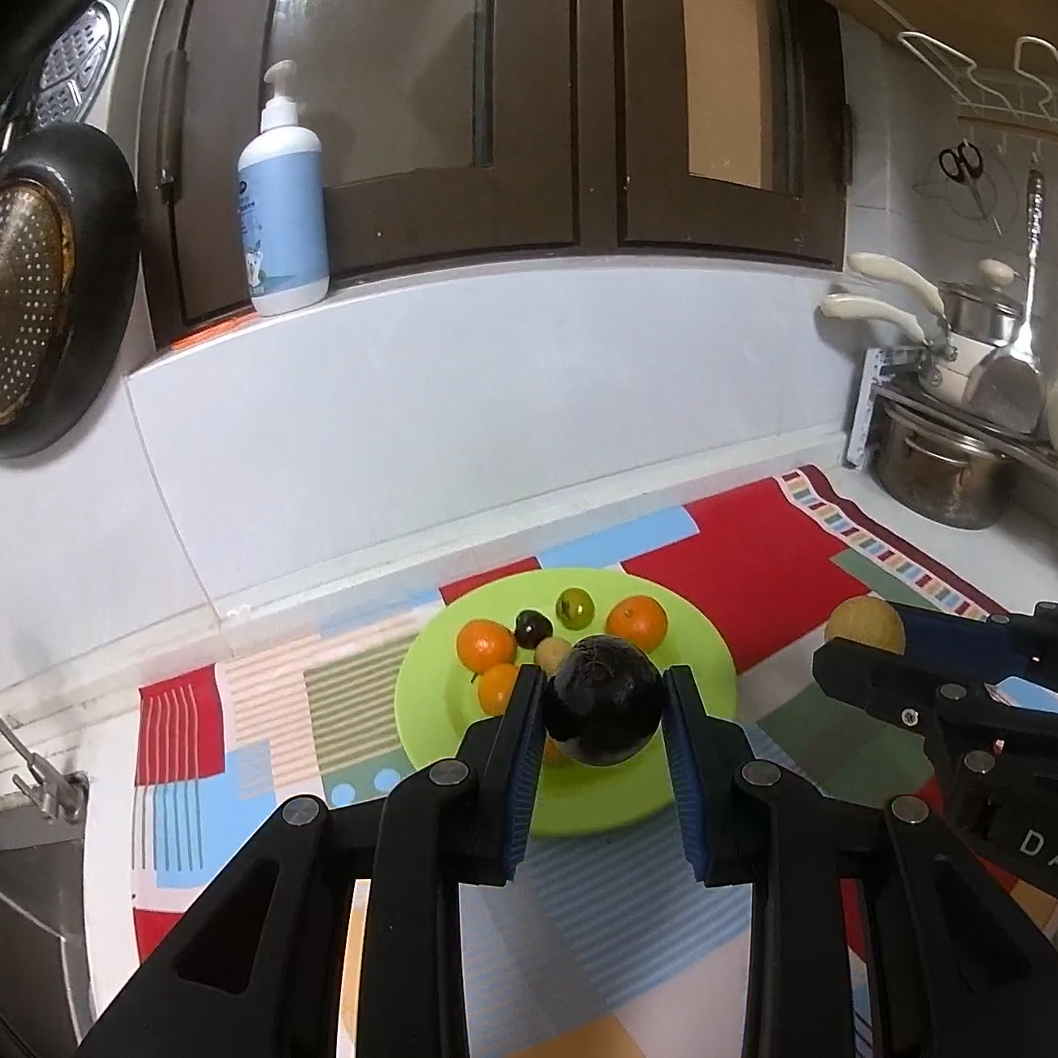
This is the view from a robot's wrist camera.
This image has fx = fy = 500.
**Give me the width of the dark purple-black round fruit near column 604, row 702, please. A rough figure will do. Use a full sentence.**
For the dark purple-black round fruit near column 604, row 702, the width is 3 cm.

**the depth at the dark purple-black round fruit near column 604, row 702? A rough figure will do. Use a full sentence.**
Looking through the camera, the dark purple-black round fruit near column 604, row 702 is about 10 cm away.

